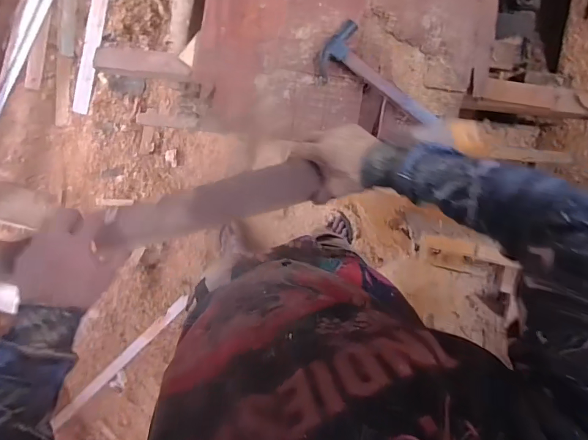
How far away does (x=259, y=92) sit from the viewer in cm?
79.7

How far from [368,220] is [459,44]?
0.660 m

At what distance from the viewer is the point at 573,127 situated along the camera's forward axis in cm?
94.8

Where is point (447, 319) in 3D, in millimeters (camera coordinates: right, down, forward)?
(514, 322, 1335)

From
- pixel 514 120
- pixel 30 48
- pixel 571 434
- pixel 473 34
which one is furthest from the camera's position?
pixel 30 48

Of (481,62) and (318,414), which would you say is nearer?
(318,414)

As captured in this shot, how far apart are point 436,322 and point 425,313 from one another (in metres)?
0.046

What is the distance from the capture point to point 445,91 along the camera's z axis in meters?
0.762

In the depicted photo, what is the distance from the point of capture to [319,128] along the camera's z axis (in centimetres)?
82.6

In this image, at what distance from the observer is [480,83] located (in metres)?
0.773

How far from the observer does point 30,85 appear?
1396mm

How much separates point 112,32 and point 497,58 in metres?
1.274

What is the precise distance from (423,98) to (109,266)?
626 millimetres

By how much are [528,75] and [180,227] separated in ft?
2.583

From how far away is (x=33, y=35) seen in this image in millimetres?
1348

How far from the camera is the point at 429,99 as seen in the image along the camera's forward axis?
2.492 feet

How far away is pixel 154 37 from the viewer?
1.406m

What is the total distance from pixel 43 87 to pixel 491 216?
1.547 m

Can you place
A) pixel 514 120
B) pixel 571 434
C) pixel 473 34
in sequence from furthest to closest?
pixel 514 120, pixel 473 34, pixel 571 434

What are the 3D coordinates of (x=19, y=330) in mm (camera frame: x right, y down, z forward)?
(-278, 109, 432)

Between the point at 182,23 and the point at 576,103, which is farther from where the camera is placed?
the point at 182,23

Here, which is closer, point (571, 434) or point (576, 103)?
point (571, 434)

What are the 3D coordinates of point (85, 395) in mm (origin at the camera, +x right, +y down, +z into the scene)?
(-749, 625, 1555)
